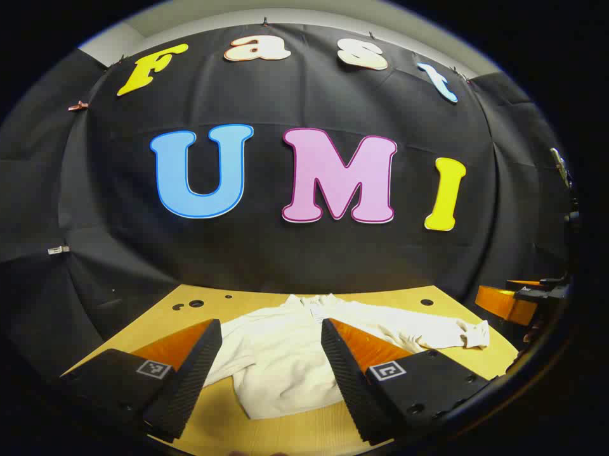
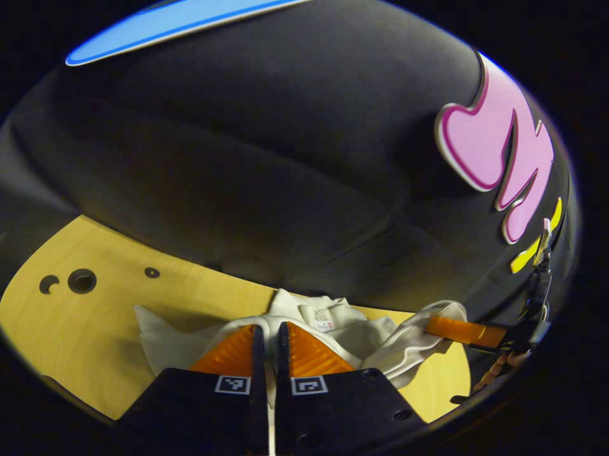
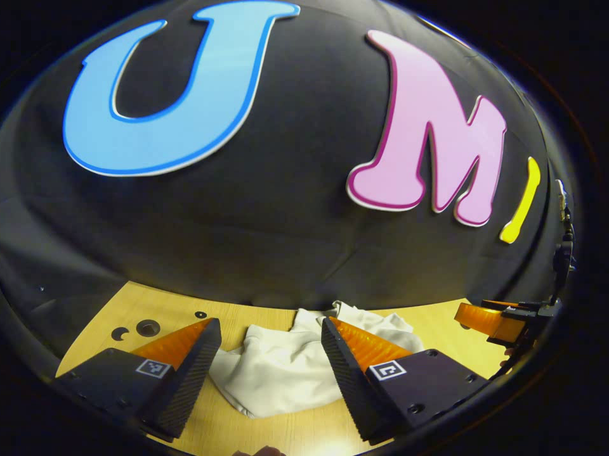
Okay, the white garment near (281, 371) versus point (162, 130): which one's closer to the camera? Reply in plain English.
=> Between the white garment near (281, 371) and point (162, 130), the one closer to the camera is point (162, 130).
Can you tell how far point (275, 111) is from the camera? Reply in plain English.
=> The range from the camera to point (275, 111) is 18.5 centimetres.
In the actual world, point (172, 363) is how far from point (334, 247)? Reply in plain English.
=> The distance of point (172, 363) from point (334, 247) is about 26.2 centimetres.
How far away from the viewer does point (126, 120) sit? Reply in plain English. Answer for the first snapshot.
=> From the lens, point (126, 120) is about 42.7 centimetres away.
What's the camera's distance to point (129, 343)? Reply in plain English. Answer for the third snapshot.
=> From the lens, point (129, 343) is about 22.9 centimetres away.
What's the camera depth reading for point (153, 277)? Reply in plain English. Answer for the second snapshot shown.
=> The depth of point (153, 277) is 27.2 centimetres.
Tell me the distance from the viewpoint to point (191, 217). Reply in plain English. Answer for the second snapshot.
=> From where the picture was taken, point (191, 217) is about 19.6 centimetres away.
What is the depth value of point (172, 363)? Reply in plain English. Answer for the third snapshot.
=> The distance from the camera to point (172, 363) comes out to 6.4 centimetres.
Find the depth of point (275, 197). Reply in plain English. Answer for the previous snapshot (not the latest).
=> The distance from the camera to point (275, 197) is 17.6 centimetres.
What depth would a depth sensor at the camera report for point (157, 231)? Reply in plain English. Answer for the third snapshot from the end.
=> Looking through the camera, point (157, 231) is about 57.7 centimetres away.
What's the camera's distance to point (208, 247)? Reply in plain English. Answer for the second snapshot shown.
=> The estimated depth of point (208, 247) from the camera is 23.8 centimetres.
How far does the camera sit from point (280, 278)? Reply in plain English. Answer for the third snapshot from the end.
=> The range from the camera to point (280, 278) is 67.3 centimetres.
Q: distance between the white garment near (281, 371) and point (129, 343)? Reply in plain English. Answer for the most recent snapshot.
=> Going straight from the white garment near (281, 371) to point (129, 343) covers 31.9 centimetres.
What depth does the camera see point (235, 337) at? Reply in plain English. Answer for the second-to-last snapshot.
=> The photo places point (235, 337) at a depth of 9.3 centimetres.
